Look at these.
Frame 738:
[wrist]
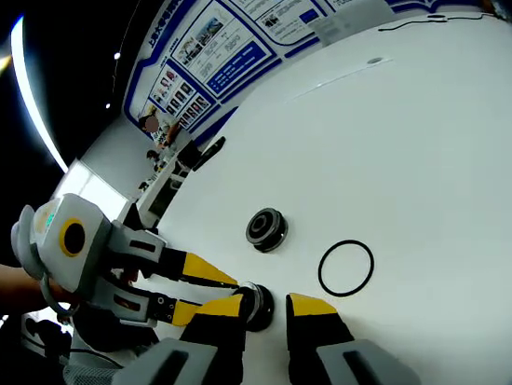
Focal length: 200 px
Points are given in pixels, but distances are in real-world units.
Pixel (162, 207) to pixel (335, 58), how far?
roughly 96 in
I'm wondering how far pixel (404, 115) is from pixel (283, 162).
It's about 7 in.
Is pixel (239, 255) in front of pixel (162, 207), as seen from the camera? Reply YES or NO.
YES.
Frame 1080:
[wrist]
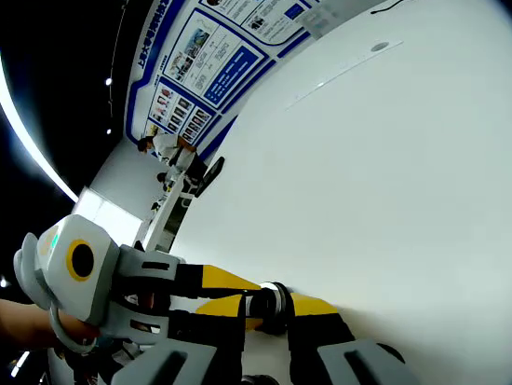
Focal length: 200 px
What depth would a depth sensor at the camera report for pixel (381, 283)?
It's roughly 4 in from the lens.
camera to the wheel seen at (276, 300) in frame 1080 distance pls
It's roughly 5 in from the lens.
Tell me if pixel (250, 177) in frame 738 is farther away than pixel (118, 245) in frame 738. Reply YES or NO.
YES.
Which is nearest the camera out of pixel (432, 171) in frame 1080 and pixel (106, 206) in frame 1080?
Pixel (432, 171) in frame 1080 is closer to the camera.
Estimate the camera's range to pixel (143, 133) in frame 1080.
136 in from the camera.
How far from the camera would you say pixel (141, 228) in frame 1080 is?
The depth is 144 in.
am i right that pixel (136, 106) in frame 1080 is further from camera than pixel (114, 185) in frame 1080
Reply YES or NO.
NO.
